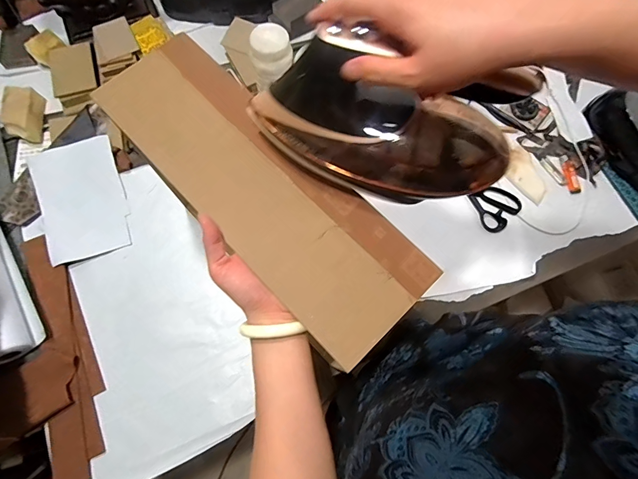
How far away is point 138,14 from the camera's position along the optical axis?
32.95 inches

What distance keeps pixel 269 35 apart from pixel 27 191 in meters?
0.576

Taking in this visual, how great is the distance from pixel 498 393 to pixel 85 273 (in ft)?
2.405

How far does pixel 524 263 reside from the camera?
0.723 metres

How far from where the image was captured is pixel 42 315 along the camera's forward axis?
662 millimetres

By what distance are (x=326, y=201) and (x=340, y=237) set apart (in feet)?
0.143

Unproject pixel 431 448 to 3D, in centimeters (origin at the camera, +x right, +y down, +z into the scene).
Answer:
(6.5, 12.1, 21.2)

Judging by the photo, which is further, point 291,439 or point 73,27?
point 73,27

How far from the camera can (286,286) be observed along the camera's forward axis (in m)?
0.369

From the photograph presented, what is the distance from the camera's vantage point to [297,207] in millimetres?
395

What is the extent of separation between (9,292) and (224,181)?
542 millimetres

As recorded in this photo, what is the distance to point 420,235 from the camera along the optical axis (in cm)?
72.2

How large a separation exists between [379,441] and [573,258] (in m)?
0.684

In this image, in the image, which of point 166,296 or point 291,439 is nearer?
point 291,439

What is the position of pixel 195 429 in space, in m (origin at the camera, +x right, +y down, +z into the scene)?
(-0.211, 0.325, 0.630)

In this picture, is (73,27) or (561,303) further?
(561,303)

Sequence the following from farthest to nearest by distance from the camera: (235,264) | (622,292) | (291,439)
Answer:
1. (622,292)
2. (235,264)
3. (291,439)

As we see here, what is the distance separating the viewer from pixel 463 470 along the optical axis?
7.56 inches

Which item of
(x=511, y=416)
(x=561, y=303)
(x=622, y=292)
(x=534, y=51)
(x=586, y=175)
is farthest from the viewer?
(x=561, y=303)

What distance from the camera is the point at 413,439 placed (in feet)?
0.732

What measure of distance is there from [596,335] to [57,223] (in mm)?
862

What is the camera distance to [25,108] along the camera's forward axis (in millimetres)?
754

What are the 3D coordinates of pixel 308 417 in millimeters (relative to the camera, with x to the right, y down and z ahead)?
(-10, 165, 342)
